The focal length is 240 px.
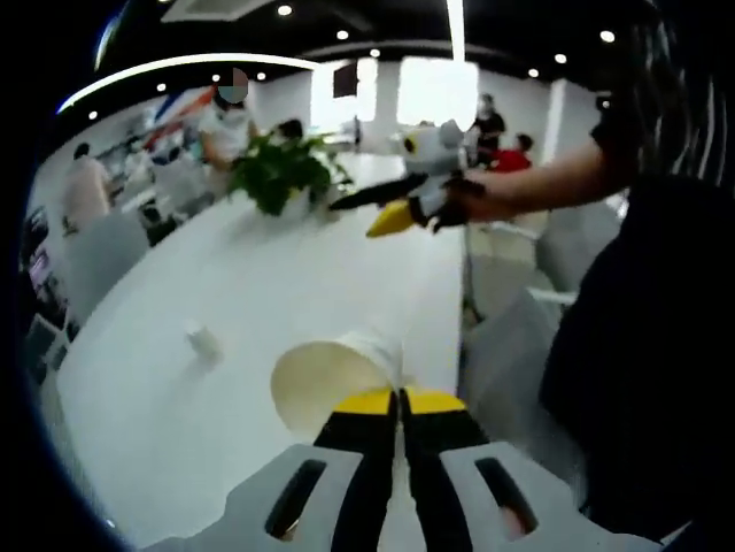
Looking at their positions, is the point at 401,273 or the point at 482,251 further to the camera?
the point at 482,251

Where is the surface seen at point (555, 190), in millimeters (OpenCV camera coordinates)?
(222, -127, 263)

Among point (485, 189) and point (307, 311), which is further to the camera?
point (307, 311)

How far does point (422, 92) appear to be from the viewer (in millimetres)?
3893

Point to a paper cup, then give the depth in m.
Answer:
[333,382], 0.105 m

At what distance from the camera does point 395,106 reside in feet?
13.640

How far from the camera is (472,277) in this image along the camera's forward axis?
1130mm

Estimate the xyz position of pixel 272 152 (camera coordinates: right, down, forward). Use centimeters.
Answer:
(-36.2, -39.5, 59.8)

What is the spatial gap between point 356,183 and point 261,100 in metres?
5.703

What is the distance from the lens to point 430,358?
402mm

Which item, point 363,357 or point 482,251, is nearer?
point 363,357

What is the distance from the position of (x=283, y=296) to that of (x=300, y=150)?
45.2 cm

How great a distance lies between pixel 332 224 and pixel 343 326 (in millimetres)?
426

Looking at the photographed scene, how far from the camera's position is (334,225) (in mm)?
758

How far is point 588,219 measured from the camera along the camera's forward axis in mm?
888

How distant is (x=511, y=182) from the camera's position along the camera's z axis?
28.5 cm

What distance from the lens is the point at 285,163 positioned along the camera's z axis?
59.6 centimetres

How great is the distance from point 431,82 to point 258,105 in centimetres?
404.9
